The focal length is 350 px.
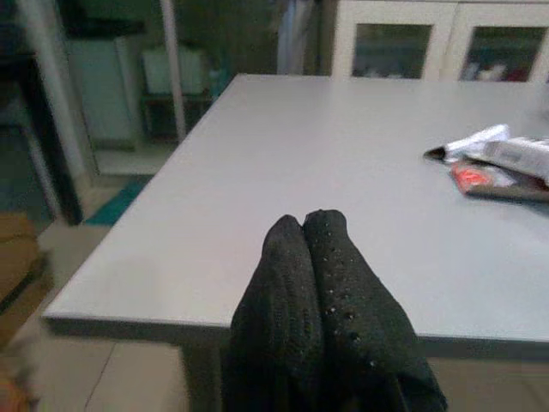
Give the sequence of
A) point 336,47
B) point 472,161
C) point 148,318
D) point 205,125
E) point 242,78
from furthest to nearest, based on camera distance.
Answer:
point 336,47
point 242,78
point 205,125
point 472,161
point 148,318

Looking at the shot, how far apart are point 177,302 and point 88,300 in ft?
0.17

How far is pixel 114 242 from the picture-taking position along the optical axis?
239 mm

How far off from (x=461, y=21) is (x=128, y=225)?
1226 millimetres

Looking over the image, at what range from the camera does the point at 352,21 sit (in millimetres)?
1078

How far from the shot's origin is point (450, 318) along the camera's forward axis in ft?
0.61

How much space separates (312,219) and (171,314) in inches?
5.02

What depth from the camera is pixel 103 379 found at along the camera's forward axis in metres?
0.93

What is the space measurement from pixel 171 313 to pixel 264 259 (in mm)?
129

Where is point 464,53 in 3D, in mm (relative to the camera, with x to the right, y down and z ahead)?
(622, -494, 1136)

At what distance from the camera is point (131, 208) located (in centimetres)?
28.1

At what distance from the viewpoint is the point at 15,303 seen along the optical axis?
1032 millimetres

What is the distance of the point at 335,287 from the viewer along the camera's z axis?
6.5 centimetres

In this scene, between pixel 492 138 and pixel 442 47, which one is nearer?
pixel 492 138

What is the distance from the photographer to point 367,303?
6.2cm

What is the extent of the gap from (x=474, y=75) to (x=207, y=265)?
133.2 cm

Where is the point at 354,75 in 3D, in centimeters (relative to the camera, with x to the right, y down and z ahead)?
(27.0, -43.6, 118.4)

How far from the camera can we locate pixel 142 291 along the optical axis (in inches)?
7.87

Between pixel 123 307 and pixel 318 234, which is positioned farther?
pixel 123 307

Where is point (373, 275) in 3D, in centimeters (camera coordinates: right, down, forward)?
(2.0, 1.5, 7.0)

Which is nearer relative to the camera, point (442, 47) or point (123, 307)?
point (123, 307)

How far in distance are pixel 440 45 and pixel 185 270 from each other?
3.984ft

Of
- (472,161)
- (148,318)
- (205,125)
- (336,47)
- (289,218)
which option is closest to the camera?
(289,218)
